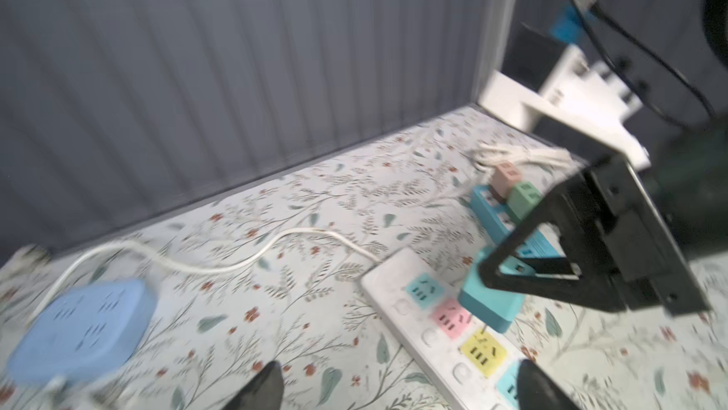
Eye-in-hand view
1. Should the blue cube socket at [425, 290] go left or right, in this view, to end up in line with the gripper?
left
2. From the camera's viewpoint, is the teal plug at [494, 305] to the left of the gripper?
no
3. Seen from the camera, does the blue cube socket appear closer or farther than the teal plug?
farther
